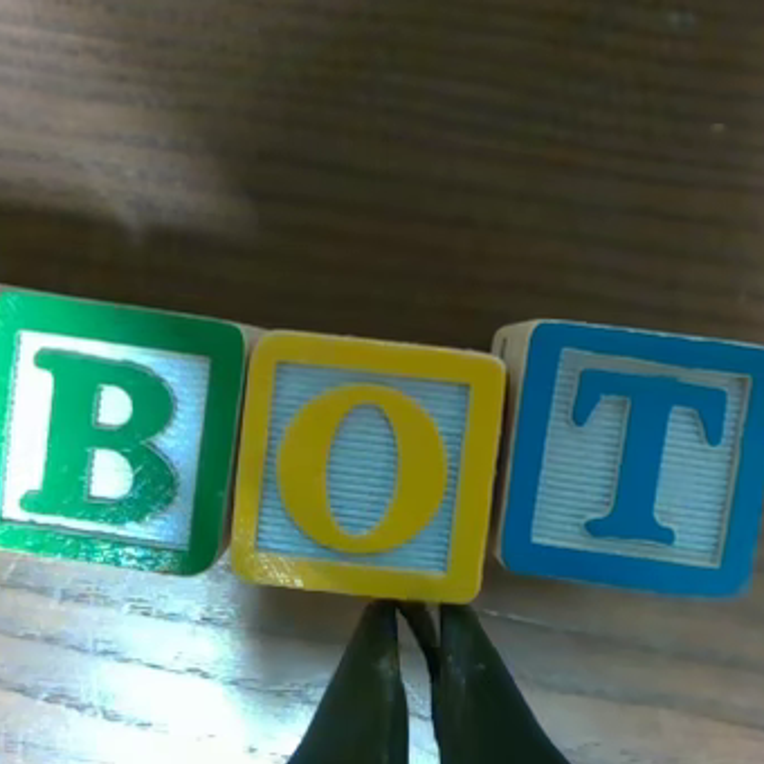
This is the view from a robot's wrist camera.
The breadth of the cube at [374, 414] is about 30 mm.
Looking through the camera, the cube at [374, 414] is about 84 mm away.
